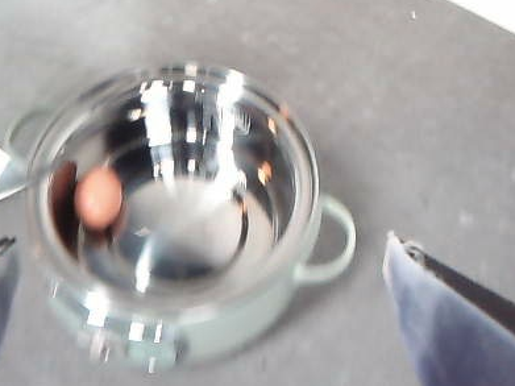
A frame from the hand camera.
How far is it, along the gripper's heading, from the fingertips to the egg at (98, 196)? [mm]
Approximately 350 millimetres.
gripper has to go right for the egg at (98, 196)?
No.
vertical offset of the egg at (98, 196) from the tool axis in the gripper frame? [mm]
Down 164 millimetres.
